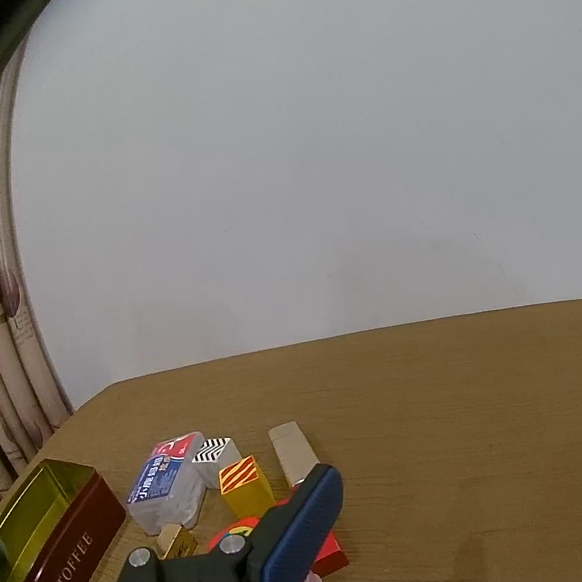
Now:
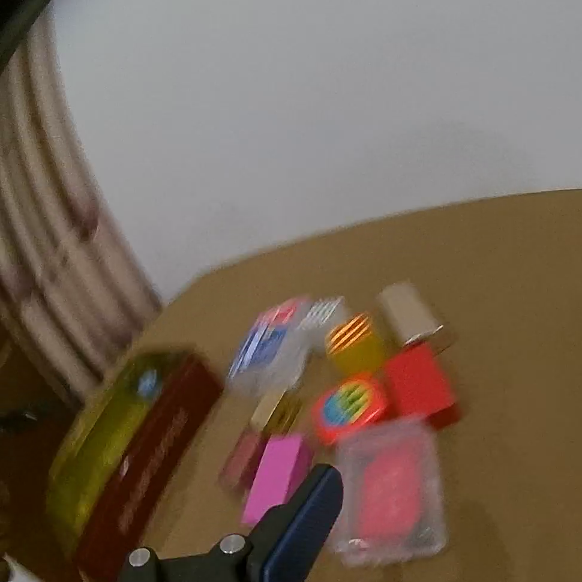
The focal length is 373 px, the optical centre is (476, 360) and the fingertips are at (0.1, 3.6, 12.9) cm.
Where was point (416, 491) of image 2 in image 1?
out of view
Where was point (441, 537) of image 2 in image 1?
out of view
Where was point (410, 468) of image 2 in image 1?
out of view
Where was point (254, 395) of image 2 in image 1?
[154, 525]
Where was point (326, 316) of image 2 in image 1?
[217, 455]
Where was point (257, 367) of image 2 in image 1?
[155, 498]
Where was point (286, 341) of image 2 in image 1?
[181, 475]
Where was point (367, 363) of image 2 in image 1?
[257, 505]
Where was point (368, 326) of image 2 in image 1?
[255, 469]
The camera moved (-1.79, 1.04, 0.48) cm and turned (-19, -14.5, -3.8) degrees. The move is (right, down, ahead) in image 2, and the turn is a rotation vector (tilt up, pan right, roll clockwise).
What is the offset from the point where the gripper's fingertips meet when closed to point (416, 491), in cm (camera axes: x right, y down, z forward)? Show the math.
Match in image 1: out of view, so can't triangulate
Estimated depth: about 17.5 cm
Right of the camera: about -3.0 cm
Down from the camera: about 6.5 cm
From the fingertips = (right, down, depth) - fingertips = (-3.0, 6.5, 17.5) - (0.1, 3.6, 12.9) = (-3.1, 2.9, 4.6) cm
Between the fingers? no
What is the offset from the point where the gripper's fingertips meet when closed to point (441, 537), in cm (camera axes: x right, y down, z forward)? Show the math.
Match in image 1: out of view, so can't triangulate
Estimated depth: about 16.5 cm
Right of the camera: about -1.7 cm
Down from the camera: about 8.5 cm
From the fingertips = (right, down, depth) - fingertips = (-1.7, 8.5, 16.5) - (0.1, 3.6, 12.9) = (-1.8, 4.9, 3.6) cm
Between the fingers? no
